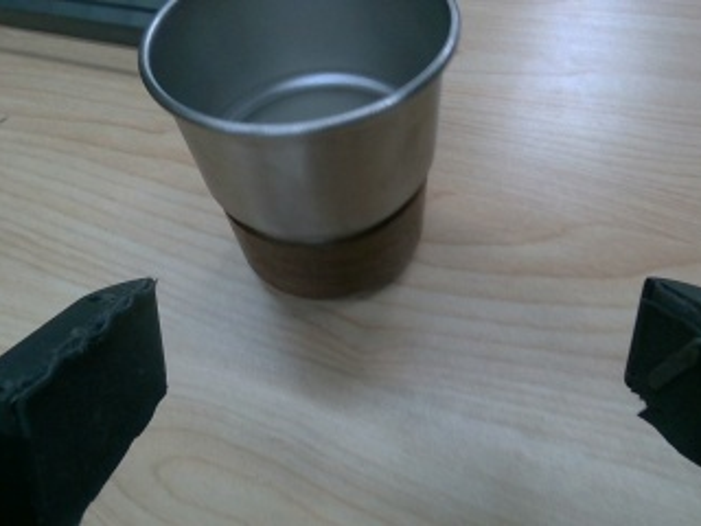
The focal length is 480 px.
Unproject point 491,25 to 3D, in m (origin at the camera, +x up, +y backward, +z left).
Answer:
(0.129, -0.256, -0.076)

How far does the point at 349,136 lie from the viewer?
10.1cm

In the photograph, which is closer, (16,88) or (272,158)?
(272,158)

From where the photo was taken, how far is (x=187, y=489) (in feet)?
0.459

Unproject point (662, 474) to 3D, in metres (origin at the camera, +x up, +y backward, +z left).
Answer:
(-0.059, -0.132, -0.087)

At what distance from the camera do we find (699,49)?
230 millimetres

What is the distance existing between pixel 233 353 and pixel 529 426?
0.097m

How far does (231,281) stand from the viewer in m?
0.179

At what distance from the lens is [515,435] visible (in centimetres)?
14.1

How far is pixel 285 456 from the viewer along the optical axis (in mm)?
143

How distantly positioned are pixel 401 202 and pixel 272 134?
0.049 metres

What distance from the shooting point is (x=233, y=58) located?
146mm

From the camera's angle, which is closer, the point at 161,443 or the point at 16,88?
the point at 161,443

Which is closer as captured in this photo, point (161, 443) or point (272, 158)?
point (272, 158)

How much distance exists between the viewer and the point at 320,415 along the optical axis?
149mm

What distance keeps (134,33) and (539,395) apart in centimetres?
26.9

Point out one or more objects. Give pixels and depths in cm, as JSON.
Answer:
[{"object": "cup", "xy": [314, 132], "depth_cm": 9.8}]

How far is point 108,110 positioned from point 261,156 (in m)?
0.180
